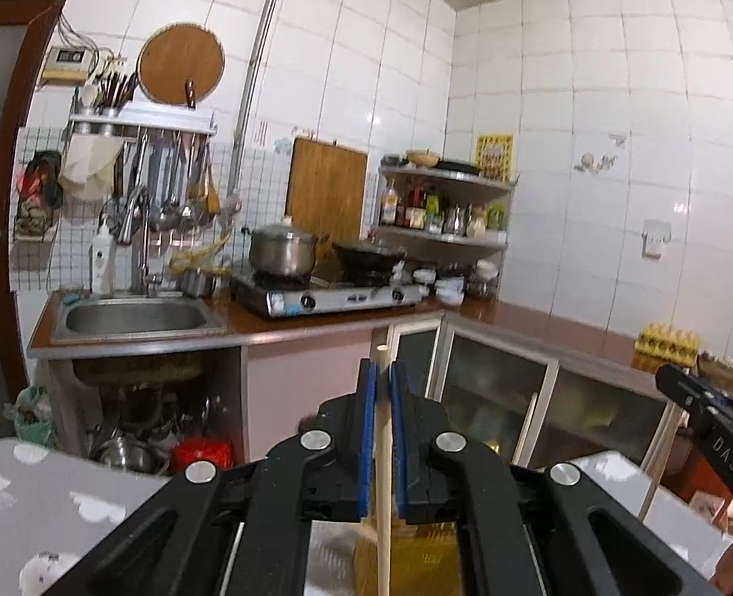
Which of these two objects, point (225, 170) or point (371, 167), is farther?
point (371, 167)

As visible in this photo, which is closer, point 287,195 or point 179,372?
point 179,372

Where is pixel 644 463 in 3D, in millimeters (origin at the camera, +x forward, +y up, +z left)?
(922, -601, -965)

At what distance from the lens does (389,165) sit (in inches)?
74.31

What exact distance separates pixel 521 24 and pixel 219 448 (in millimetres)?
2708

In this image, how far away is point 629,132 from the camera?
1.34m

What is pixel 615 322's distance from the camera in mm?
1502

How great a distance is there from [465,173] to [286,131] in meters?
0.93

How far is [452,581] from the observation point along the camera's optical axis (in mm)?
259

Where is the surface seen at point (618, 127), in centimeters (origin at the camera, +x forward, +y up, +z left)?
(138.2, 84.1, -126.1)

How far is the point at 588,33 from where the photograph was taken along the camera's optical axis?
137.0 cm

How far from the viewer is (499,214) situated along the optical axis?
1917mm

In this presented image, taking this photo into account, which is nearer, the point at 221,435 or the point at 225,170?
the point at 221,435

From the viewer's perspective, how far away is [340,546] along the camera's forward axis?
0.35 meters

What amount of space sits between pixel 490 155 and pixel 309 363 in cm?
158.9

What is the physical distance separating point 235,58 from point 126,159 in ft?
2.06

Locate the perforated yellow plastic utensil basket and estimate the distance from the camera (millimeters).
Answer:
(405, 567), 246 millimeters

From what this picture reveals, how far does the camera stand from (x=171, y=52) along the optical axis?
1.05 meters

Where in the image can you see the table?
[54,502]
